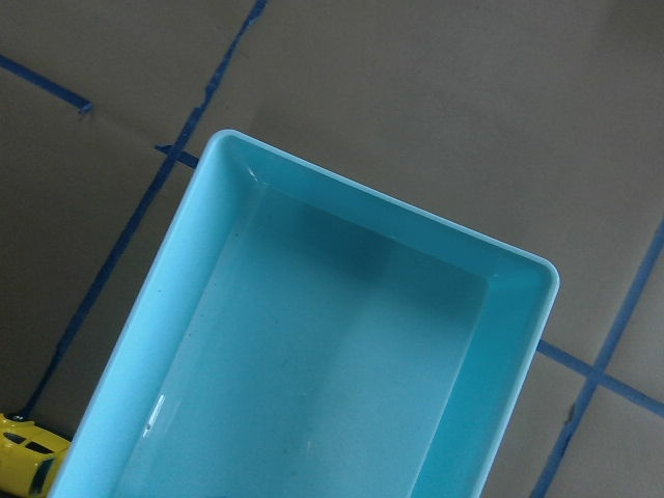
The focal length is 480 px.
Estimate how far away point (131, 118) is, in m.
0.44
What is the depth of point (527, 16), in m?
0.44
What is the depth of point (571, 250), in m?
0.41
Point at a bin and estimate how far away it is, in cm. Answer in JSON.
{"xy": [394, 227], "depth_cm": 38.0}
